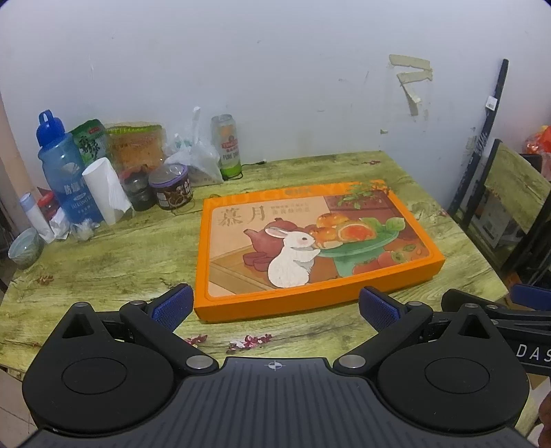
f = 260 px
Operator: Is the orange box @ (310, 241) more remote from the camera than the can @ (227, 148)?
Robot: nope
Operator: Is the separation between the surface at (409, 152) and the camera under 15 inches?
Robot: nope
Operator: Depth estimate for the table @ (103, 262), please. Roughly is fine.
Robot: 18 inches
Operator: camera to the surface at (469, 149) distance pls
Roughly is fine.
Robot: 32 inches
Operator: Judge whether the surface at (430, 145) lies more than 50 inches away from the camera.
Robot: nope
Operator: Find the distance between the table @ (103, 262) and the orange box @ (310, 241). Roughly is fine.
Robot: 17 inches
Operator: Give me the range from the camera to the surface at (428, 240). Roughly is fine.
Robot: 15 inches
